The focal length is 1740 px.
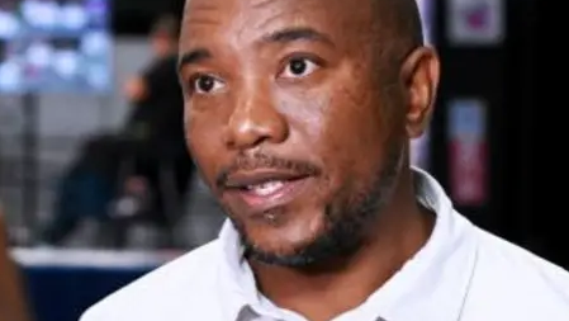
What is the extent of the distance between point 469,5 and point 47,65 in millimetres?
3541

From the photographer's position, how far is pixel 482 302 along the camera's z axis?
1.55 meters

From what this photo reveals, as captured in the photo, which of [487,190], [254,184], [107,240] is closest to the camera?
[254,184]

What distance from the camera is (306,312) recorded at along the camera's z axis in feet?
5.23

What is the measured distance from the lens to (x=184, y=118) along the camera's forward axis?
5.15 feet

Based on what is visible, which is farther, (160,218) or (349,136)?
(160,218)

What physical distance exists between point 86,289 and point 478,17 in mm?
3221

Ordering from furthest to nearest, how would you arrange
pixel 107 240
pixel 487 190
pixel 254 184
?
pixel 107 240 → pixel 487 190 → pixel 254 184

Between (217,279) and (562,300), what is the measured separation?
1.06 feet

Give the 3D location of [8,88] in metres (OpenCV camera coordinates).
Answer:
(-1.34, -0.35, 8.46)

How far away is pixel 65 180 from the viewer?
8413 millimetres

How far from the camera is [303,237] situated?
1511mm

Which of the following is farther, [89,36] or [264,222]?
[89,36]

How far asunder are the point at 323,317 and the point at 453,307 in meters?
0.13

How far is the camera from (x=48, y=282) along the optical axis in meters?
2.46

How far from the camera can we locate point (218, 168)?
1.52 m

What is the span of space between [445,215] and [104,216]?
264 inches

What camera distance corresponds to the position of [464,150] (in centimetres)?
552

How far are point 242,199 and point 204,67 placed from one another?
123 mm

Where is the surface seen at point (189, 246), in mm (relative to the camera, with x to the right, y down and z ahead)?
(-441, 400, 8091)

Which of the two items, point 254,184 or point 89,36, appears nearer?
point 254,184

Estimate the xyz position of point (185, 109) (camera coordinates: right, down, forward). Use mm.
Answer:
(-88, -45, 1562)

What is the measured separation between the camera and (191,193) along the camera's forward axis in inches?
371
